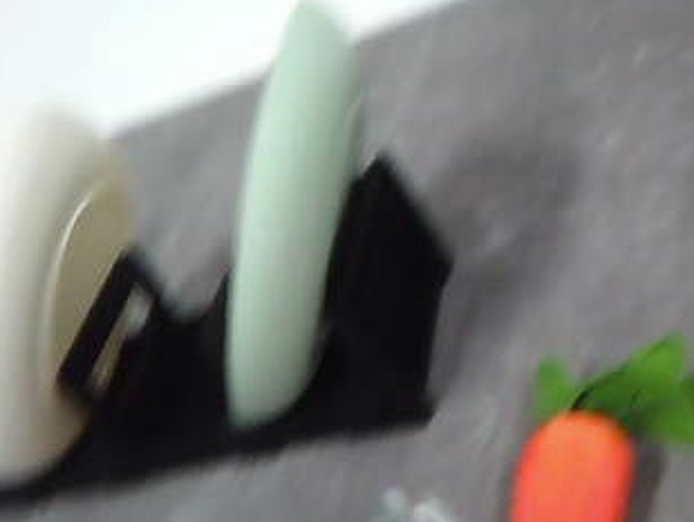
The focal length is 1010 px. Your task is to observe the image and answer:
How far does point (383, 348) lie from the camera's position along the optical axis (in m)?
0.44

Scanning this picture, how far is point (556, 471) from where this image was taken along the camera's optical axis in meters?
0.35

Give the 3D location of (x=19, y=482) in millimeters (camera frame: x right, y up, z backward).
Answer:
(-176, -119, -549)

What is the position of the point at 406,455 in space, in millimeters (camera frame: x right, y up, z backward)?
(27, -88, -450)

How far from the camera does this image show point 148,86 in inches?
35.68

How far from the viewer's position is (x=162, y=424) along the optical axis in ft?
1.71

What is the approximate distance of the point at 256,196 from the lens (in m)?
0.37

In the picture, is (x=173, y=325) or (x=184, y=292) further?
(x=184, y=292)

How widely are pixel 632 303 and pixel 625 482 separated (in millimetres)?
118

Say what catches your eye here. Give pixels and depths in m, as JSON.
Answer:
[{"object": "carrot", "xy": [576, 493], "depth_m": 0.344}, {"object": "green plate", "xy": [289, 216], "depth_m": 0.378}]

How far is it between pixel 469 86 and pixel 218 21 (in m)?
0.26

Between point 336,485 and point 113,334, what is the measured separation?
0.17m

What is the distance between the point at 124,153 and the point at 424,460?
1.773ft

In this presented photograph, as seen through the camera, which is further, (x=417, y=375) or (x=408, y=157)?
(x=408, y=157)

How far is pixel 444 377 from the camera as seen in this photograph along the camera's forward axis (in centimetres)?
47.7

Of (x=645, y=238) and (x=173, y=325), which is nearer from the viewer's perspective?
(x=645, y=238)

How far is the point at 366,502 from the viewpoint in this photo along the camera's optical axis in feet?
1.44

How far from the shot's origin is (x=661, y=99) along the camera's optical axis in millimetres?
559
